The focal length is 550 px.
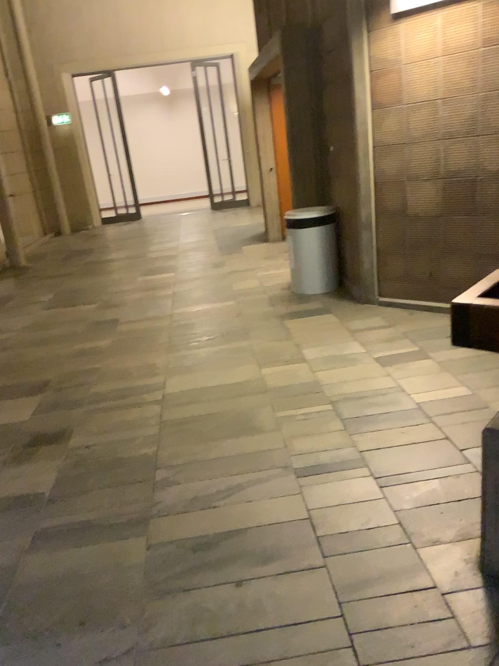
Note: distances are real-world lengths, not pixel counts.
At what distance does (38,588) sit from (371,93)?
358 centimetres

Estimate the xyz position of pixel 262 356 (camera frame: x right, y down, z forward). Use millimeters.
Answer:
(93, 200, 3602)

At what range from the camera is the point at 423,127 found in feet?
12.2

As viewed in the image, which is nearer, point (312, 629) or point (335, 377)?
point (312, 629)

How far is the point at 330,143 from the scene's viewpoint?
4785 millimetres

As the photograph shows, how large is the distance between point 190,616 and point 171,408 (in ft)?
4.79

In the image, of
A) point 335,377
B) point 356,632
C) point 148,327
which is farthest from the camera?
point 148,327

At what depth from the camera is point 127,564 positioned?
1904 mm

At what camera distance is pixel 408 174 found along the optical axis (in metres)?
3.91

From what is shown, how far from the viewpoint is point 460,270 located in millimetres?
3873

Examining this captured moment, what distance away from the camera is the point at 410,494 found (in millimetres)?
2088

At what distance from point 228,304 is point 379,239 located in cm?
141

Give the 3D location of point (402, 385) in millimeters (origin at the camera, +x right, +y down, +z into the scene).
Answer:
(833, 320, 2975)

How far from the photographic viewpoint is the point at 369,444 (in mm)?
2459

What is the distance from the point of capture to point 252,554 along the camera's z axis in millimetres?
1885

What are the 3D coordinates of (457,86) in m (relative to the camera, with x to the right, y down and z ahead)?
(1.32, -1.52, 3.49)

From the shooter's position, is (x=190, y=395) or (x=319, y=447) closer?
(x=319, y=447)

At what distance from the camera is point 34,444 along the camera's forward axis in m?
2.81

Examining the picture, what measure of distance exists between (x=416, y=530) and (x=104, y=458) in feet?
4.76

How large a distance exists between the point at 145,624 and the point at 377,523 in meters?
0.85

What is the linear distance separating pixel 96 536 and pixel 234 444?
2.53ft

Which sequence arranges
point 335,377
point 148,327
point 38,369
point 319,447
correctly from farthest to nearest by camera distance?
1. point 148,327
2. point 38,369
3. point 335,377
4. point 319,447

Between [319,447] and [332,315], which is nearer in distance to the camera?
[319,447]
